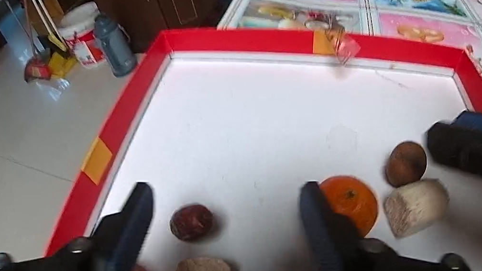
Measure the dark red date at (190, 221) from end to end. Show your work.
Actual span ≈ 1.9 cm
Edges: (183, 205), (200, 240)
Span in the image = sqrt((200 - 183)^2 + (240 - 205)^2) = 39 px
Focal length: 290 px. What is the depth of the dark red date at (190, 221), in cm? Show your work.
Distance from the camera = focal length * actual span / span in the image = 290 * 1.9 / 39 = 14.1 cm
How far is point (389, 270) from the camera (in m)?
0.06
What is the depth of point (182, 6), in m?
1.46
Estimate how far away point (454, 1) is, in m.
0.27
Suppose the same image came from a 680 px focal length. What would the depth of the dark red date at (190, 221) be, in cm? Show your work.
Distance from the camera = focal length * actual span / span in the image = 680 * 1.9 / 39 = 33.1 cm
